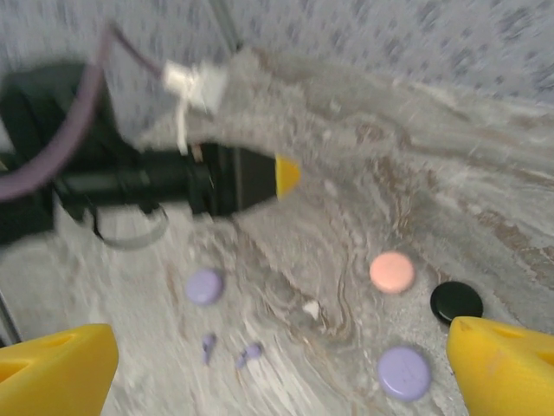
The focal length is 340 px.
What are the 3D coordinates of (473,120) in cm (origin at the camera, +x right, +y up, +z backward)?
(28.6, 13.0, -49.2)

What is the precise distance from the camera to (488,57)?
0.488 metres

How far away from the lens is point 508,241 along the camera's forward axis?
0.381m

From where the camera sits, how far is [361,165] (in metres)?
0.503

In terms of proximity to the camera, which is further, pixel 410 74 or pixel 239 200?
pixel 410 74

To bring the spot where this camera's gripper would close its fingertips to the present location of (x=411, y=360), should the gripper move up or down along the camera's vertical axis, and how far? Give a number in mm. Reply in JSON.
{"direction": "down", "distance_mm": 112}

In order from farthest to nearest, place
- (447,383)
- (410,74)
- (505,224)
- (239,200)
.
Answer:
1. (410,74)
2. (505,224)
3. (447,383)
4. (239,200)

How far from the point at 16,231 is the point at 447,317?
38.9 centimetres

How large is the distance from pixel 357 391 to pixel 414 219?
0.701ft

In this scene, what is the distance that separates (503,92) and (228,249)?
0.477 metres

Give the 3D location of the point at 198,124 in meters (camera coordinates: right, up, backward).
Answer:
(-0.160, 0.169, -0.679)

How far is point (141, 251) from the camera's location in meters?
0.529

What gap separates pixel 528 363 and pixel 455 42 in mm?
563

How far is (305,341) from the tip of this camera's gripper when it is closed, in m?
0.313

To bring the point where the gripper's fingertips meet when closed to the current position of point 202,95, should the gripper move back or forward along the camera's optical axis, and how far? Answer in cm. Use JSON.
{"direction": "forward", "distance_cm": 18.9}

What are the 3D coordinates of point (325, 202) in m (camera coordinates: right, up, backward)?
(0.067, 0.009, -0.483)

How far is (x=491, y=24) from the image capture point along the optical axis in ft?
1.492

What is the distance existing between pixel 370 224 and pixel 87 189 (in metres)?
0.326

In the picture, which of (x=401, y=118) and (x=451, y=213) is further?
(x=401, y=118)

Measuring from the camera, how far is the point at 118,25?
2.151ft

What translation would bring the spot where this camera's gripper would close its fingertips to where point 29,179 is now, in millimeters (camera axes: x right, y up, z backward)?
(-168, 55, -132)

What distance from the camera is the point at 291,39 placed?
726 millimetres

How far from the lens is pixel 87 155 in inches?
10.14

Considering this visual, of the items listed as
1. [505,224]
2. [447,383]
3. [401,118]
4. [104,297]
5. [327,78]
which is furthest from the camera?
[327,78]

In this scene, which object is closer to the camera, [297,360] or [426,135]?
[297,360]

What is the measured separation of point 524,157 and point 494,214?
10.0cm

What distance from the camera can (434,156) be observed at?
47.6 cm
